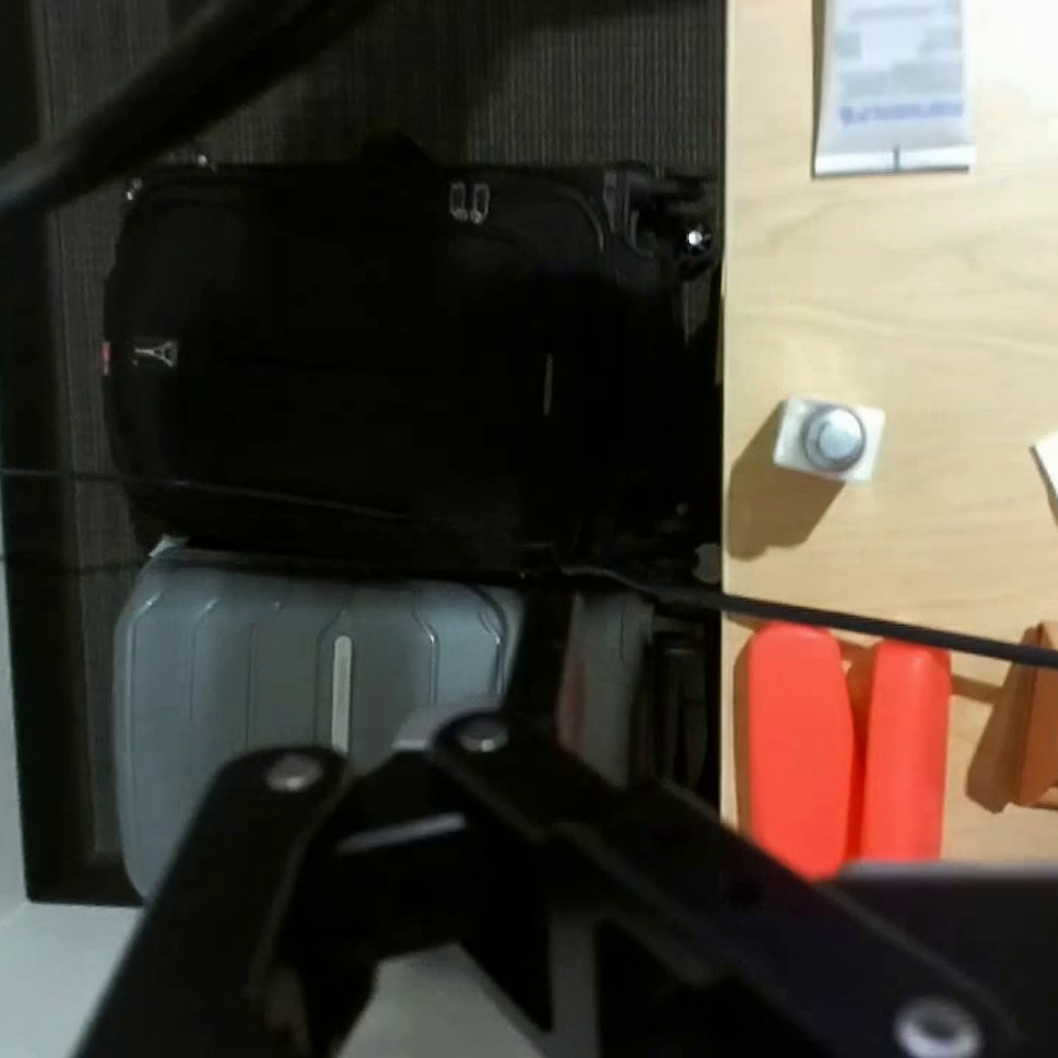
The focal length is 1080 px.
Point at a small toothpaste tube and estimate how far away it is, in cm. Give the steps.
Location: (897, 56)
Opposite edges: (822, 88), (969, 88)
Span in the image = 969 - 822 = 147 px
Actual span ≈ 5.0 cm
Depth = focal length × actual span / span in the image = 1080 × 5.0 / 147 = 36.7 cm
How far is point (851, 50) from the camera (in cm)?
37.2
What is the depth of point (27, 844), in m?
1.184
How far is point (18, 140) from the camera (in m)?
1.130
